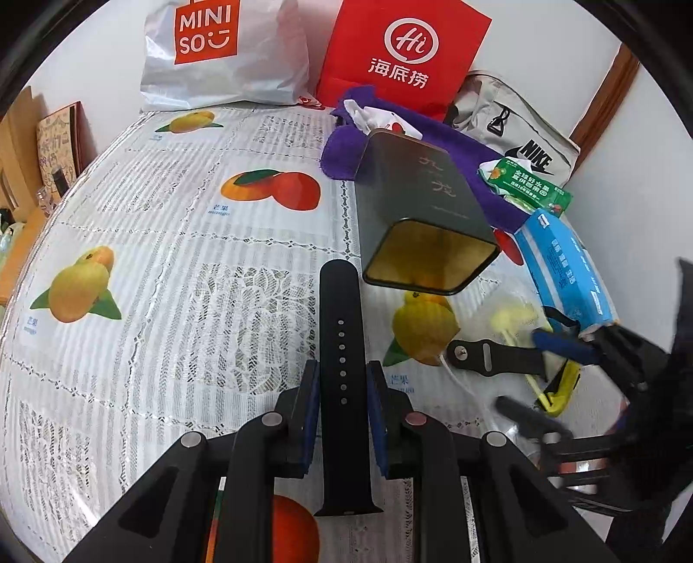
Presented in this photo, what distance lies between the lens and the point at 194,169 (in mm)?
193

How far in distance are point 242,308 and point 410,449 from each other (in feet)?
0.38

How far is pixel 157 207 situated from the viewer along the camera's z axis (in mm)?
163

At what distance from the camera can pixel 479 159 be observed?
37.8 cm

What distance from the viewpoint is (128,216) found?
0.15 meters

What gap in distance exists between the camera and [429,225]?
13.2cm

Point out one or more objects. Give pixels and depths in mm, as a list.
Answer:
- fruit-print tablecloth (173, 260): 146 mm
- long holed watch strap (340, 347): 128 mm

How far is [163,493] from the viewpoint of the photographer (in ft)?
0.14

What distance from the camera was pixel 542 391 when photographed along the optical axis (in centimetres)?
15.0

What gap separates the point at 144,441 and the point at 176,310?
0.250ft

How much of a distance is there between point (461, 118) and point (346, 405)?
52.0 cm

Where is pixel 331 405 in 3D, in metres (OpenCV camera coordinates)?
(-0.005, 0.048, 0.115)

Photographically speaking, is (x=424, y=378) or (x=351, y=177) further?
(x=351, y=177)

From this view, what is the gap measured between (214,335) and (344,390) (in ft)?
0.25

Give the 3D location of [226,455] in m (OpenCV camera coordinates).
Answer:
(-0.034, 0.046, 0.064)

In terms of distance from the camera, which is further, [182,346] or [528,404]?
[528,404]

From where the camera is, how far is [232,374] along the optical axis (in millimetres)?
124

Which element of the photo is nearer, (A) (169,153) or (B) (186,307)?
(B) (186,307)
